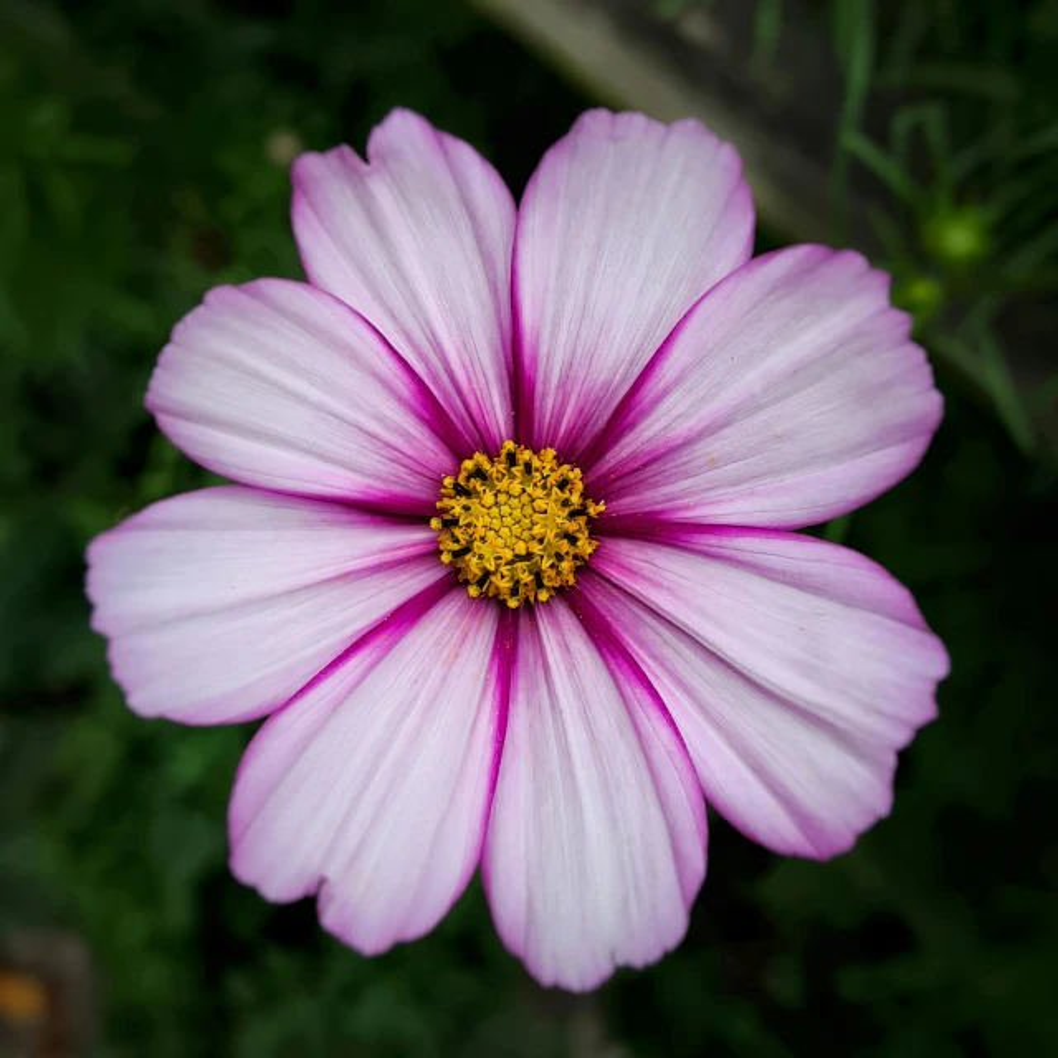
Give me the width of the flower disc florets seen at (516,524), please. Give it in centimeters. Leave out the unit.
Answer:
1.4
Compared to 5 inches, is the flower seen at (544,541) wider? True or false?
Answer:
False.
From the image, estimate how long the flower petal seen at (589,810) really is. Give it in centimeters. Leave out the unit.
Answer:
3.2
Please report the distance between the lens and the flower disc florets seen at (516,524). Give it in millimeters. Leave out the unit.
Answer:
147
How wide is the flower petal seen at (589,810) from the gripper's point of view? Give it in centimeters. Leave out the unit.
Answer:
1.8
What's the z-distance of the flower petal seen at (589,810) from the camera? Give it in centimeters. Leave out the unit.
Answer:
14.2
